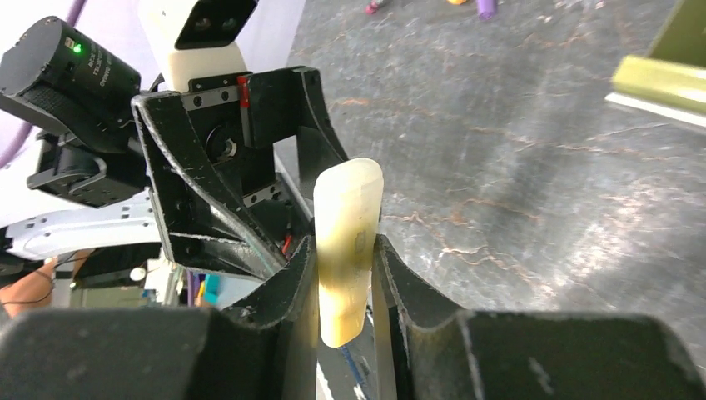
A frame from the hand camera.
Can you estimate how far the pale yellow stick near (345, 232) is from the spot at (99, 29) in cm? 64.5
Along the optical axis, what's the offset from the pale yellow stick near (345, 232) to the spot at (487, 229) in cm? 14.0
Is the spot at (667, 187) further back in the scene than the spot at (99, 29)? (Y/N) N
